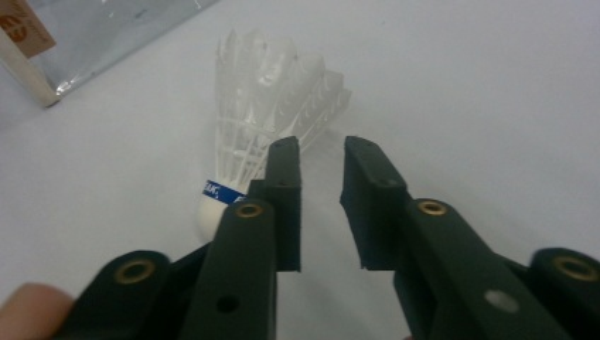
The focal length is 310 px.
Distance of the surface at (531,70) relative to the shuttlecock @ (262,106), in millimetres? It's about 154 mm.
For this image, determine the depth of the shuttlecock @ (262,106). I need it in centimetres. 14.2 cm from the camera.
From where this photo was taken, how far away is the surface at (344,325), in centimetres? The camera is 11.9 cm from the surface at (344,325).
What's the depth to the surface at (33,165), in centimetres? About 16.8 cm from the camera.
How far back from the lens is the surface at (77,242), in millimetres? Close to 144 mm.
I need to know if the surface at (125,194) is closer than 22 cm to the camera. yes
